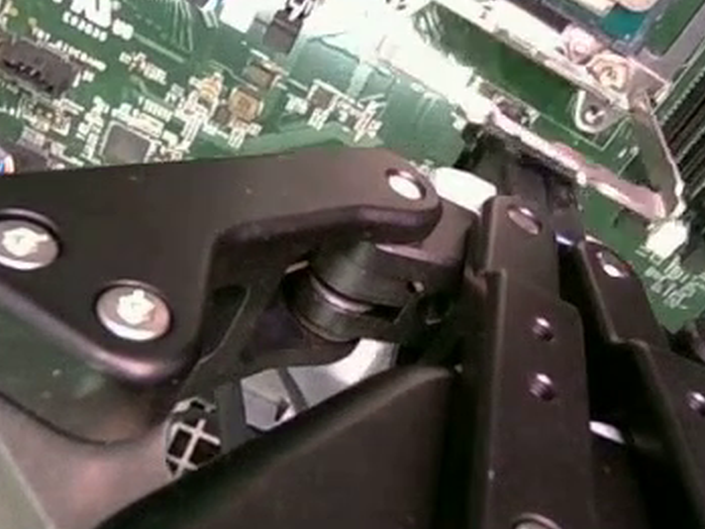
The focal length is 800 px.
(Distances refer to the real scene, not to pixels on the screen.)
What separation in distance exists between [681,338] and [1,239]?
0.312 feet

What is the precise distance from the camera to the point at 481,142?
0.529ft

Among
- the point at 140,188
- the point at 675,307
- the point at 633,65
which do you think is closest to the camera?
the point at 140,188

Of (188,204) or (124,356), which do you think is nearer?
(124,356)

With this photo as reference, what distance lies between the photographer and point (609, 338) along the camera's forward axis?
107mm

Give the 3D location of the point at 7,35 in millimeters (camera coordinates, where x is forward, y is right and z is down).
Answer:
(213, -88, -59)

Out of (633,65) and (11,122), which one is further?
(11,122)

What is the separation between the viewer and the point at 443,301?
0.12 metres

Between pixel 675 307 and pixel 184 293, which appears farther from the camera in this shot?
pixel 675 307

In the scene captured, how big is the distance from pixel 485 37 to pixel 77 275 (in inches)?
5.45

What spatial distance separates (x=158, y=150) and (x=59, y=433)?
159 millimetres

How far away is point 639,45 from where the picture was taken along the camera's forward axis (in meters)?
0.18

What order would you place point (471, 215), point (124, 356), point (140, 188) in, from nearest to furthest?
point (124, 356) < point (140, 188) < point (471, 215)

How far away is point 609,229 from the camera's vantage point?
21.4 cm

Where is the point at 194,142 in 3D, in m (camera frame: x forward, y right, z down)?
(0.223, -0.042, -0.033)

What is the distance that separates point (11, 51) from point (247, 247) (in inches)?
5.97

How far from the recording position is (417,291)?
0.12 m

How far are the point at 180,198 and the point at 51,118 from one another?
14.9 centimetres

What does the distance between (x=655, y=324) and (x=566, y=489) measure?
5.1 centimetres

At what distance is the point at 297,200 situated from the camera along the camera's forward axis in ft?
0.34

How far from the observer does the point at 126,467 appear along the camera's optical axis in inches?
3.00

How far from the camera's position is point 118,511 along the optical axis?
7.2 centimetres

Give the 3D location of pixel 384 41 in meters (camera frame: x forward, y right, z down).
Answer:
(0.195, 0.008, -0.055)
